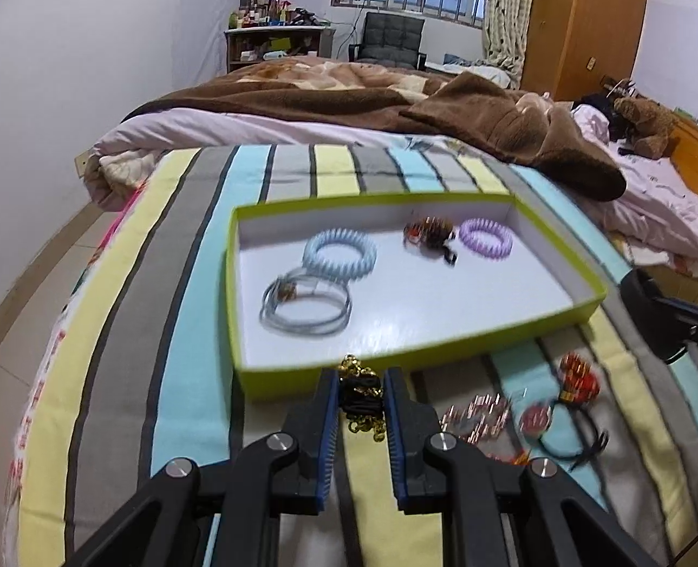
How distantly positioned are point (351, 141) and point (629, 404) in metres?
0.563

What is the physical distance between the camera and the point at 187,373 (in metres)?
0.175

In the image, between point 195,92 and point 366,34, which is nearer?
point 195,92

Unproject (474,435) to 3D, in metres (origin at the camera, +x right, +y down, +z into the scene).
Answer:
(0.069, 0.084, 0.161)

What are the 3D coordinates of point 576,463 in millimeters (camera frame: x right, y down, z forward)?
(138, 109, 145)

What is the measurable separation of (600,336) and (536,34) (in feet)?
8.346

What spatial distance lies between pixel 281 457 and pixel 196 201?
30.6cm

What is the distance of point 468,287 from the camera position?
0.247 metres

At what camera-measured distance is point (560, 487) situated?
0.050 m

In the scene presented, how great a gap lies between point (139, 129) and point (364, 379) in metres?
0.683

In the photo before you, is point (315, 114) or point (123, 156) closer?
point (123, 156)

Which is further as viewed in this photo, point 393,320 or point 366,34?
point 366,34

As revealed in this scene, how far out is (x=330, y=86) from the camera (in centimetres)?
82.3

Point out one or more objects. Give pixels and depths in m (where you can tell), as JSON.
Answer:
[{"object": "brown blanket", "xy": [418, 108], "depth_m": 0.688}, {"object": "blue coil tie", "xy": [340, 255]}, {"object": "teddy bear", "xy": [643, 124]}, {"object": "rose-gold clip", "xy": [473, 416], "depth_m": 0.170}, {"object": "round-charm tie", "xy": [537, 416]}, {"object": "grey cord bracelet", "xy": [305, 306]}]

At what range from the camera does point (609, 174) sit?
1.626ft

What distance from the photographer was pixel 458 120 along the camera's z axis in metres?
0.655

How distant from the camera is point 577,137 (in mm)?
545

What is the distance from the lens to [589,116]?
0.846 metres
